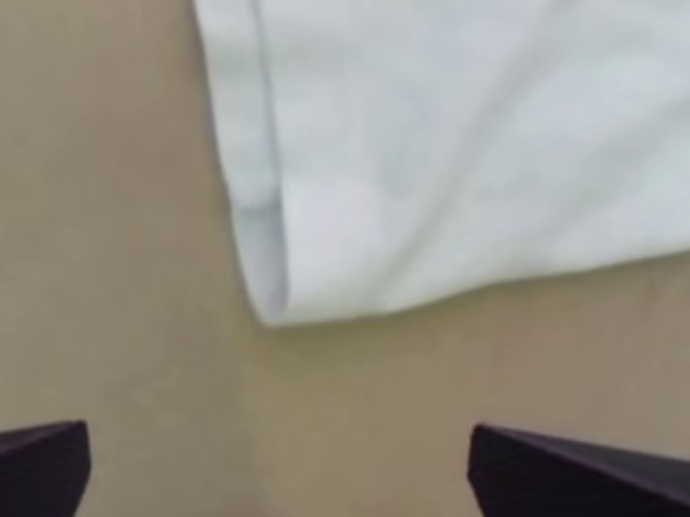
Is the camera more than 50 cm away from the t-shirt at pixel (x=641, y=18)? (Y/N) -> N
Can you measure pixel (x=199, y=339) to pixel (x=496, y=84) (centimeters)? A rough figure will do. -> 13 cm
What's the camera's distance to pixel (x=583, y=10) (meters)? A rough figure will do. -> 0.21 m
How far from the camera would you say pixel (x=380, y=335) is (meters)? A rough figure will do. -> 0.24 m
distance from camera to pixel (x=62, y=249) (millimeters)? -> 210 mm
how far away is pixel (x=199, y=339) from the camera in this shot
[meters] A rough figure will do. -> 0.23 m
